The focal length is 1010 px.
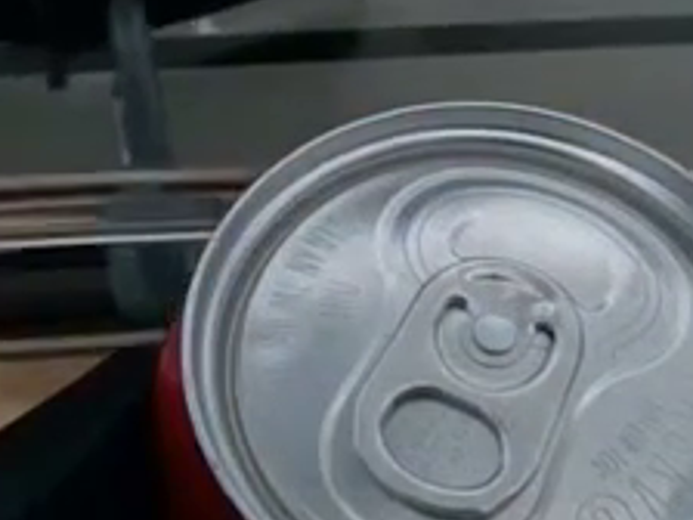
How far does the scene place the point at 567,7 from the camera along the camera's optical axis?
1.720m

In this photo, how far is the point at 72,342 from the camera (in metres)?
0.252

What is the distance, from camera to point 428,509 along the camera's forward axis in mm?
79

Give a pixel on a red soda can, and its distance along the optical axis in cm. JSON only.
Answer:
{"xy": [484, 382], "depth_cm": 8.5}

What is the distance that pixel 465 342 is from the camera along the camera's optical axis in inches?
3.42

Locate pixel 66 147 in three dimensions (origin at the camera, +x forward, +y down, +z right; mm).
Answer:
(1434, -163, -402)

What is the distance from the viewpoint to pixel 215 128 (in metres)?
1.475

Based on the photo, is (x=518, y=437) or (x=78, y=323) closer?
(x=518, y=437)

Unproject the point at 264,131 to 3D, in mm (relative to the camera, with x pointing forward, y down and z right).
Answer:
(1478, -191, -121)

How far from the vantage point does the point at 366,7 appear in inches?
66.10

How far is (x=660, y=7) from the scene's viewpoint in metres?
1.739

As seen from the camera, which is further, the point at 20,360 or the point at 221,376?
the point at 20,360

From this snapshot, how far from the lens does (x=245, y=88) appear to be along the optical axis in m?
1.532

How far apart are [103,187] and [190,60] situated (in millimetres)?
1351

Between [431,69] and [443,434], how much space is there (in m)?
1.546

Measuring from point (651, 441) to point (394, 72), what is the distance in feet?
5.032

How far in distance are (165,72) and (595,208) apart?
1.509 metres

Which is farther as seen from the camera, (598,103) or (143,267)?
(598,103)
